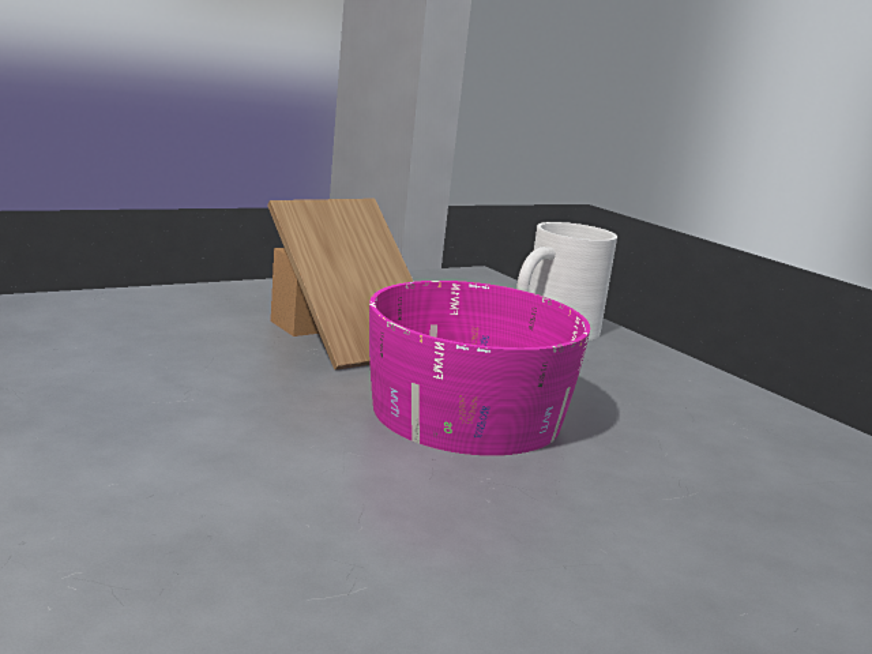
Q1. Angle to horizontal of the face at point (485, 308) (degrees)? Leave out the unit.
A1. 85

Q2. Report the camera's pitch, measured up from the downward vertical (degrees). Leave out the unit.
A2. 72

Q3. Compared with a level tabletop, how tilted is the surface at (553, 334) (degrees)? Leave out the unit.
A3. 85

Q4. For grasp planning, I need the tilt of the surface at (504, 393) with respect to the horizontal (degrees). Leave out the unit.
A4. 84

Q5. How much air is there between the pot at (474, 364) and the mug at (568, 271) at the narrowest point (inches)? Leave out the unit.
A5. 3.7

